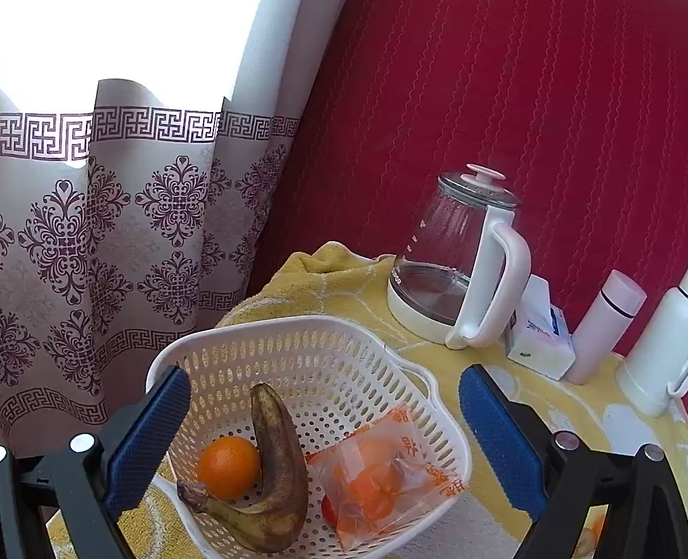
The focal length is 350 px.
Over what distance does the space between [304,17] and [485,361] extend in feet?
2.583

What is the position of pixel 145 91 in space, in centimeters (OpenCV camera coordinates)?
(-28.6, -27.6, 39.5)

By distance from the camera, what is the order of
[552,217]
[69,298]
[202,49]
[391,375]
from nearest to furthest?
[391,375] → [69,298] → [202,49] → [552,217]

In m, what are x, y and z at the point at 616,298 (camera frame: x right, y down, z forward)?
(0.352, 0.026, 0.350)

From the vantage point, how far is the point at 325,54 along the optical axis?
81.4 cm

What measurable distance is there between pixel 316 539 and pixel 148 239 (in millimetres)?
507

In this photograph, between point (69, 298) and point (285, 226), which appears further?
point (285, 226)

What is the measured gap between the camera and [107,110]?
360mm

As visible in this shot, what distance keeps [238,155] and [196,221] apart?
0.189 metres

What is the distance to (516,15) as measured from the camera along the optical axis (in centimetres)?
64.6

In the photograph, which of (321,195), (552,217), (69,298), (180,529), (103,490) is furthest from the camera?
(321,195)

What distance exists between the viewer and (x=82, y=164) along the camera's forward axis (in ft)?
0.900

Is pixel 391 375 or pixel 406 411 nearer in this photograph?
pixel 406 411

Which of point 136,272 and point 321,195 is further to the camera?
point 321,195

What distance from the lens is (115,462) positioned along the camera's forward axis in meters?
0.059

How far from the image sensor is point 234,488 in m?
0.168

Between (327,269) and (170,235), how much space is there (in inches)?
10.82

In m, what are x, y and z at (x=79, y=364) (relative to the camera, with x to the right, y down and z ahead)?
(-0.354, 0.118, 0.361)

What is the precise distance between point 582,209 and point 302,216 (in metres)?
0.728

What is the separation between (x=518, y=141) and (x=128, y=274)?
877mm

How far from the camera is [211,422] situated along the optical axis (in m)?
0.226

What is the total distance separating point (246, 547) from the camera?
0.131 meters

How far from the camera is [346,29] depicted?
78.8 cm
